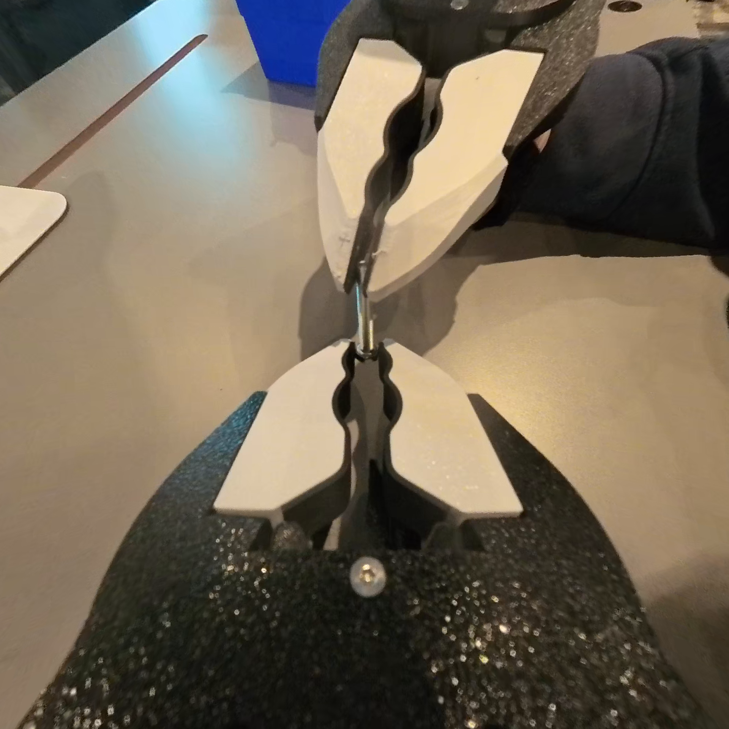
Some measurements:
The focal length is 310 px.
- Depth check: is the spot at pixel (128, 393) in front of the spot at pixel (65, 56) from the camera's point of view? (yes/no)
- Yes.
- Find the depth of the spot at pixel (629, 212). (in inches)
- 7.4 in.
- For this image, is the camera closer to the spot at pixel (207, 2) or not, when compared with the spot at pixel (443, 134)? (yes/no)
- No.
- Please report the distance between the lens and the spot at pixel (229, 3). (in inches)
- 19.0 in.
- Determine whether the spot at pixel (381, 51) is positioned at a distance of less than 1.8 in from the camera. (yes/no)
- No.
- I'm wondering how far the spot at pixel (443, 134) is from the spot at pixel (65, 56). (in inches)
- 47.7 in.
